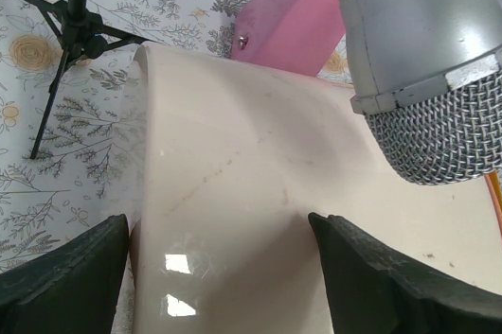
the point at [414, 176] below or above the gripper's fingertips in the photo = above
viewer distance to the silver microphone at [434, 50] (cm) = 10.6
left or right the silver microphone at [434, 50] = right
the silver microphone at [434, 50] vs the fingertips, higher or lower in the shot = higher
